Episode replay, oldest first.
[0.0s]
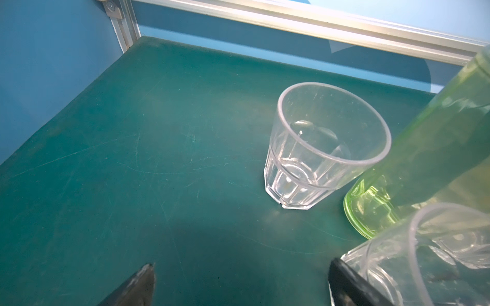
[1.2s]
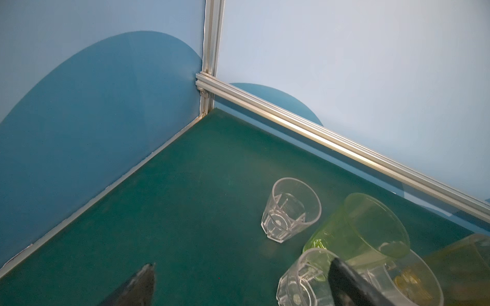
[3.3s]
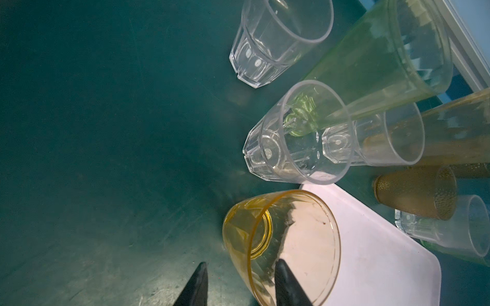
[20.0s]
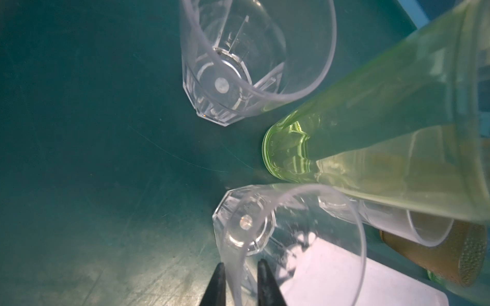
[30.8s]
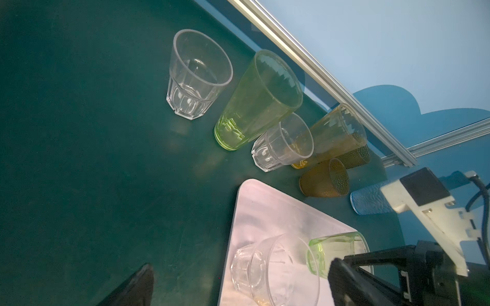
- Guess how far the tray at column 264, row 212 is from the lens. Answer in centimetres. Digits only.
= 30.3
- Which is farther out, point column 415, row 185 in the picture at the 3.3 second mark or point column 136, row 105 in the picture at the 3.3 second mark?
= point column 415, row 185 in the picture at the 3.3 second mark
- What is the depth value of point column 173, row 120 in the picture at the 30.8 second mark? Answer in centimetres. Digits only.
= 27.0
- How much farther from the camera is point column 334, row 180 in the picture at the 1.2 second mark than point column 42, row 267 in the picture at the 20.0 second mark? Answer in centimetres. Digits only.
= 34.9
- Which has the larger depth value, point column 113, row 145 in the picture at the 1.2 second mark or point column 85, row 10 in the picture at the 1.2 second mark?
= point column 113, row 145 in the picture at the 1.2 second mark
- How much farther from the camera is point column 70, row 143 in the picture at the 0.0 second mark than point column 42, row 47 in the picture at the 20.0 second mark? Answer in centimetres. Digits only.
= 7.2
